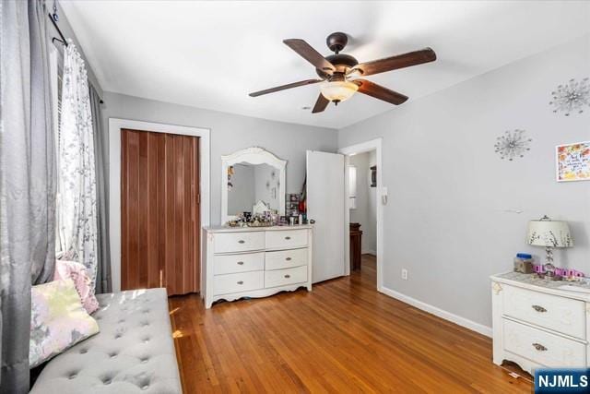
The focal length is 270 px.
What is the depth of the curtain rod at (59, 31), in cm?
164.6
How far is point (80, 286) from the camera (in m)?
1.66
